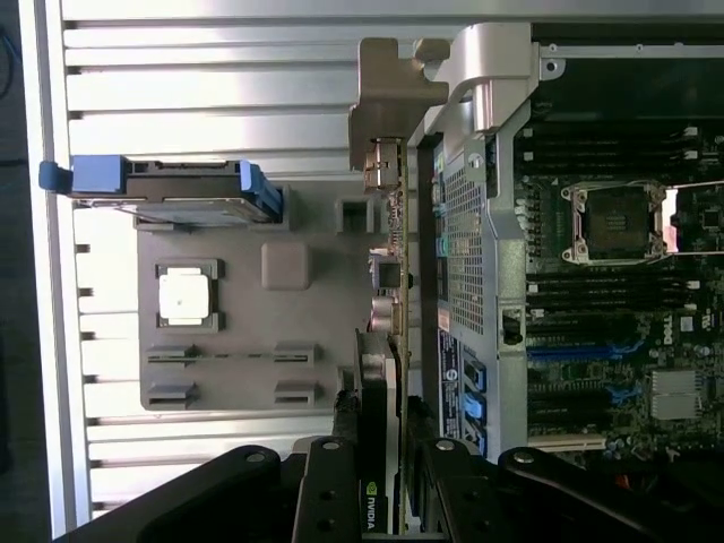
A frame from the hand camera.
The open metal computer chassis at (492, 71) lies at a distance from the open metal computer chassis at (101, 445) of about 0.448 m.
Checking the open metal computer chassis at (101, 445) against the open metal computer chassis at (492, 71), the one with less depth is the open metal computer chassis at (492, 71).
